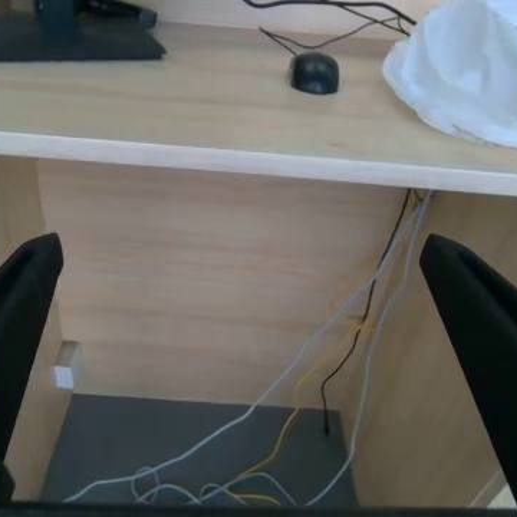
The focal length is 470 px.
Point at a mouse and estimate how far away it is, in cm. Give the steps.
Position in the image: (315, 66)
Opposite edges: (290, 73), (338, 73)
Span in pixels = 338 - 290 = 48 px
True span ≈ 5.2 cm
Distance from the camera = focal length × true span / span in pixels = 470 × 5.2 / 48 = 50.9 cm
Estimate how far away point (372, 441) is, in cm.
110.1
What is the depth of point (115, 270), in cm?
106.8
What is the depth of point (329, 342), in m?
1.171
